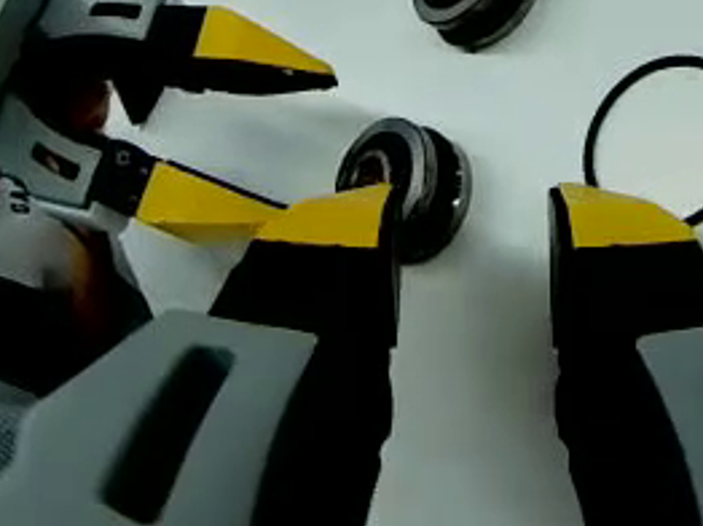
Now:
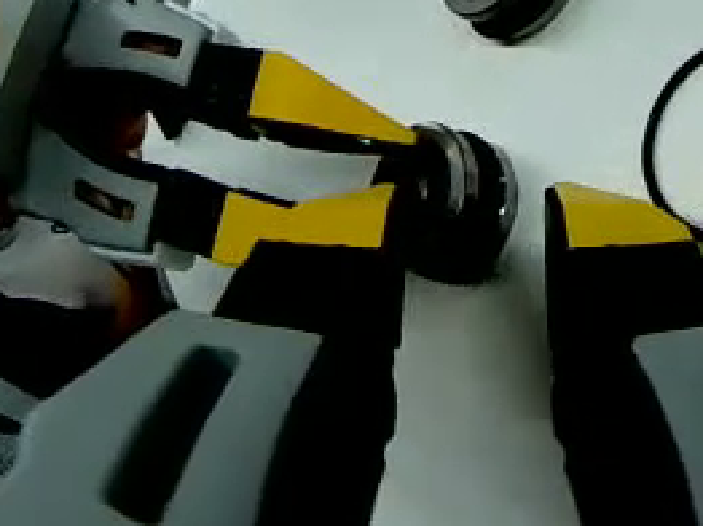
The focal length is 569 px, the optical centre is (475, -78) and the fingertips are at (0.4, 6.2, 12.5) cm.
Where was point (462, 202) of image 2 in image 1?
[424, 194]
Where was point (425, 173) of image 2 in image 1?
[394, 163]
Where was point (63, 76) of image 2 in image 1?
[38, 45]
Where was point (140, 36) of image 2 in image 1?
[110, 5]
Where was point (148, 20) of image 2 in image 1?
out of view
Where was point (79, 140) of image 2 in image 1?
[42, 112]
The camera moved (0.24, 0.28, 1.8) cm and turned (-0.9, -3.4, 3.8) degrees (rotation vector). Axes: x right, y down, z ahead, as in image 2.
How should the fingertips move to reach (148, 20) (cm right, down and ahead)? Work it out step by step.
In image 1: out of view, so can't triangulate
Depth by eye ≈ 15.6 cm
Right of the camera ≈ -10.3 cm
Down from the camera ≈ 3.1 cm
Offset = (right, down, depth) - fingertips = (-10.3, 3.1, 15.6) - (0.4, 6.2, 12.5) = (-10.7, -3.1, 3.1) cm
Between the fingers? no
